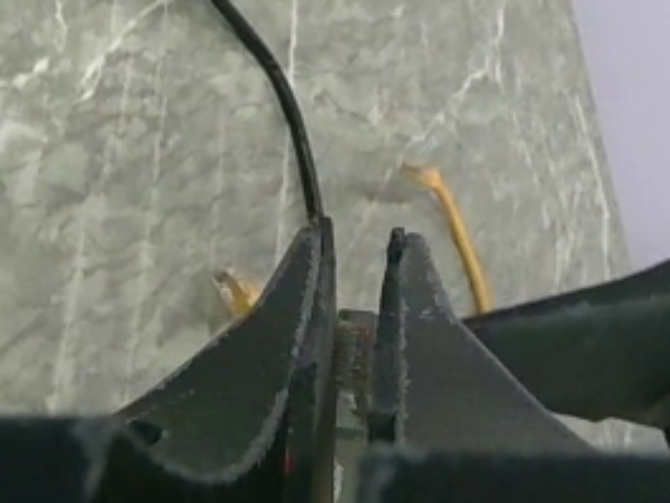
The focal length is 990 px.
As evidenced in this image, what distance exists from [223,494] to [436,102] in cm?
53.8

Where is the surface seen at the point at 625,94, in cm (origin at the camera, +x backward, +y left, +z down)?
(-80.1, -24.3, -13.0)

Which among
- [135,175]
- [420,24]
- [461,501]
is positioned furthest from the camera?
[420,24]

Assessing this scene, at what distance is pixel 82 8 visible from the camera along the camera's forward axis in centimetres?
36.1

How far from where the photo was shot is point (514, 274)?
617mm

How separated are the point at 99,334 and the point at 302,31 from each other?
0.633 feet

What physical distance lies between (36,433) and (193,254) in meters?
0.356

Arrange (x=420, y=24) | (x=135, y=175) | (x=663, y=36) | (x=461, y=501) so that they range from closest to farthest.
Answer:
(x=461, y=501) < (x=135, y=175) < (x=420, y=24) < (x=663, y=36)

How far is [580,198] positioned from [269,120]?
1.182 ft

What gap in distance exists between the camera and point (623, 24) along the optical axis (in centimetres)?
79.5

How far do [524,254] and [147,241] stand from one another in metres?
0.323

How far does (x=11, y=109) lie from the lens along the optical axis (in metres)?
0.330

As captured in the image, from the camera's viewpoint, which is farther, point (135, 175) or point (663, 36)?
point (663, 36)

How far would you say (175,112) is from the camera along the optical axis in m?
0.392

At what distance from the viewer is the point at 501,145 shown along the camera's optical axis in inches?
24.91

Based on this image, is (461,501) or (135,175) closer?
(461,501)

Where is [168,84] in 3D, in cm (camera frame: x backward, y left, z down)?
(-39.2, 6.5, -6.6)

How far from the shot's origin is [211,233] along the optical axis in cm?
39.9

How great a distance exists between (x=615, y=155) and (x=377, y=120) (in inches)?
14.52

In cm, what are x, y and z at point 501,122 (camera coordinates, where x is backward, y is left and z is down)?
(-63.9, -11.0, -8.5)

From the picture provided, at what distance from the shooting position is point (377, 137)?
51.2 centimetres

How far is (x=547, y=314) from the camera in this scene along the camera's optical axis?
0.628ft
